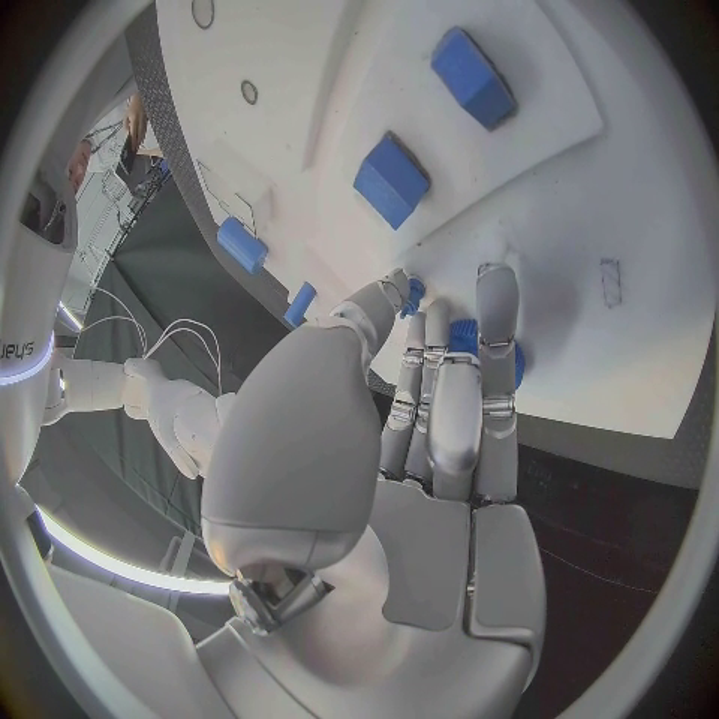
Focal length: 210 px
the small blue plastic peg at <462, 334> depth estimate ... 0.107 meters
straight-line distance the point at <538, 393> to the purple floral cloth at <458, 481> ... Not found
